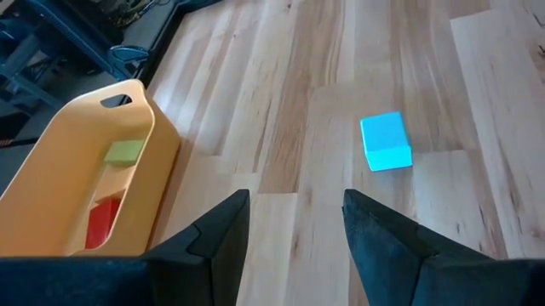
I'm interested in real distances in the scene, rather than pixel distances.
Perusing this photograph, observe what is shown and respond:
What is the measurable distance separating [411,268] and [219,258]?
45 millimetres

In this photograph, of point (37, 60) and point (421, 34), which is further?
point (37, 60)

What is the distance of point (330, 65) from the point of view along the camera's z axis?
292 mm

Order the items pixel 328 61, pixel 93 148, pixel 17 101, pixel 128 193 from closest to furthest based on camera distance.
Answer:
pixel 128 193 → pixel 328 61 → pixel 93 148 → pixel 17 101

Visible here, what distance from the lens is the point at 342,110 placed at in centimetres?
25.4

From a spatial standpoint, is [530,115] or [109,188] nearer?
[530,115]

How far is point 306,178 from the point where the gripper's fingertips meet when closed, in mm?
125

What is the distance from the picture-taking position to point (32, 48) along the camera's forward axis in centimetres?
285.6

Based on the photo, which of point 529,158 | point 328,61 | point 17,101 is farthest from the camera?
point 17,101

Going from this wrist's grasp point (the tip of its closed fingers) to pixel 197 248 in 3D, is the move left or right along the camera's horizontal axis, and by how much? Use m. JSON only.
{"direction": "left", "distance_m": 0.027}

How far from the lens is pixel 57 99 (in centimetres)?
292.9

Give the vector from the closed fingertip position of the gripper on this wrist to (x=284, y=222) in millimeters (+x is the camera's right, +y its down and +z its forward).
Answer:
(-2, 34, 111)

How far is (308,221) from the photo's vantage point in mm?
213

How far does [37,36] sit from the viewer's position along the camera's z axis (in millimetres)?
2863

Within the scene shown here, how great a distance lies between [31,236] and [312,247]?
0.943 ft

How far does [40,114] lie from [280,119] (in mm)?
3784

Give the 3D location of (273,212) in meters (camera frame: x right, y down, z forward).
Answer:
(0.000, 0.047, 0.230)

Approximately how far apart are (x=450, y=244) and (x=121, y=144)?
1.225ft

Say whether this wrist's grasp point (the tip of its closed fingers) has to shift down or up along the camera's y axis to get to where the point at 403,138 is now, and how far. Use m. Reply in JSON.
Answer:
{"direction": "up", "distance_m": 0.030}

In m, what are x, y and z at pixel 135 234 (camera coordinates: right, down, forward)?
(-0.126, 0.072, 0.249)

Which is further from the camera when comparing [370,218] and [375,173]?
[375,173]

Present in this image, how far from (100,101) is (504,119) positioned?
39.6 cm

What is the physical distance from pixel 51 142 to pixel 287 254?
29.7cm

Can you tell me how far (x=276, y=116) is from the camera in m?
0.287

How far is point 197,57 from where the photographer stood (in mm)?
421

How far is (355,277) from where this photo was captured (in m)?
0.180

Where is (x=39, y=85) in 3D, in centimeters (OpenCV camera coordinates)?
(-255.9, -76.4, 297.8)
